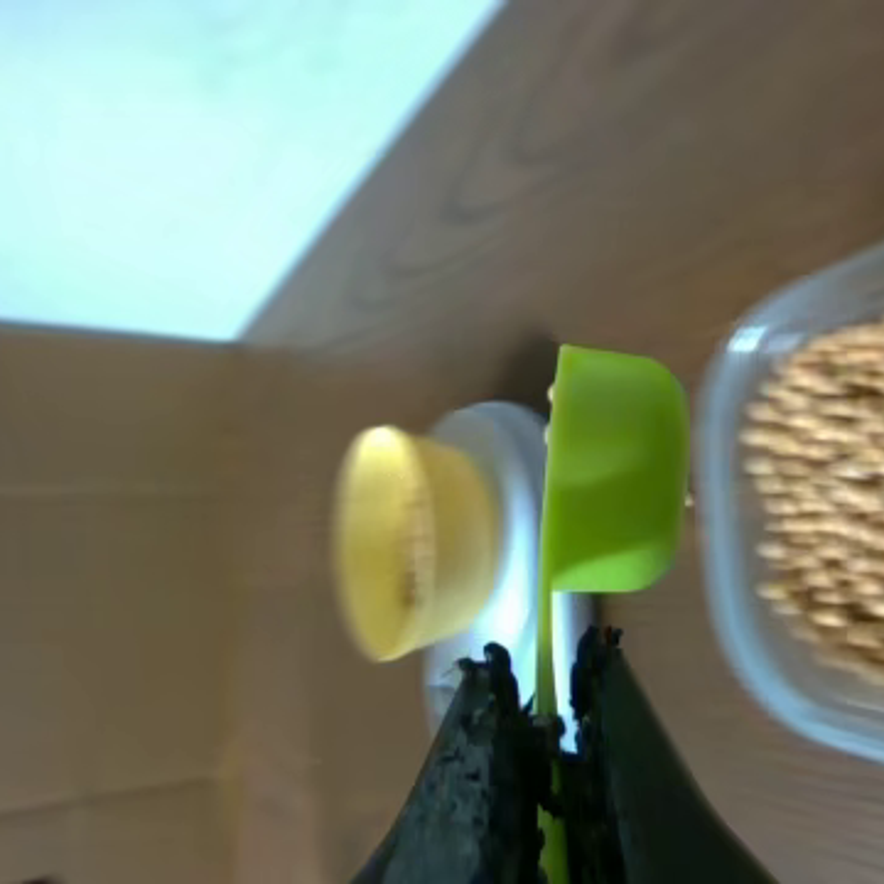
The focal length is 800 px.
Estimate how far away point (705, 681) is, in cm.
32.7
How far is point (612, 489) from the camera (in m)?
0.119
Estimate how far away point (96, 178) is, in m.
0.701
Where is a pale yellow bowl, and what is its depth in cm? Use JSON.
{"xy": [399, 526], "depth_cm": 46.6}
